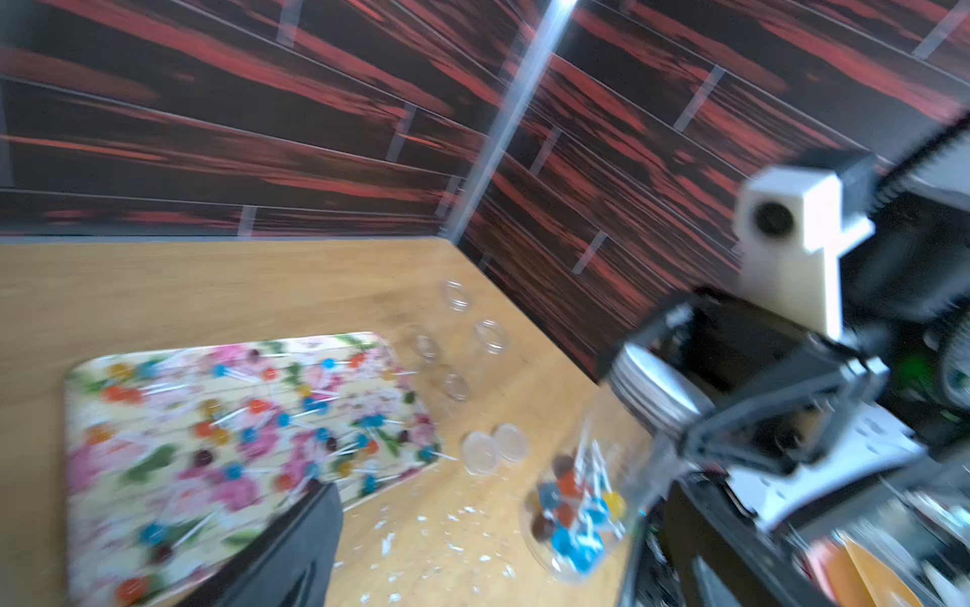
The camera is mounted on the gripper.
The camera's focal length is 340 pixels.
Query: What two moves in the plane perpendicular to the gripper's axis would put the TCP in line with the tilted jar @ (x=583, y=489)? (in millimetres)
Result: You'd move 47 millimetres to the right and 81 millimetres down.
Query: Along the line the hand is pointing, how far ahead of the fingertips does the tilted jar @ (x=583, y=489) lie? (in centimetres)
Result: Around 6.3 centimetres forward.
